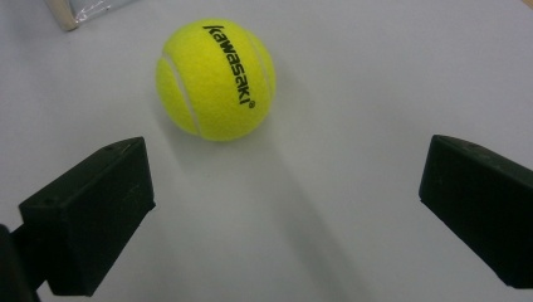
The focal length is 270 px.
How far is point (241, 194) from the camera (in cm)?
17.0
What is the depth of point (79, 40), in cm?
20.6
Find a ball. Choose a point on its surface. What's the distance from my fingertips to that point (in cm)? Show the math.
Where the fingertips would meet: pixel (287, 166), depth ≈ 11.2 cm
Ball: pixel (215, 76), depth ≈ 12.7 cm
Forward = object depth - fingertip depth = 12.7 - 11.2 = 1.5 cm
Right of the fingertips ≈ -3.2 cm
Down from the fingertips ≈ -4.1 cm
Straight-line distance = √(forward² + right² + down²) = √(1.5² + (-3.2)² + (-4.1)²) = 5.4 cm
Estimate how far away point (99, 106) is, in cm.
18.8
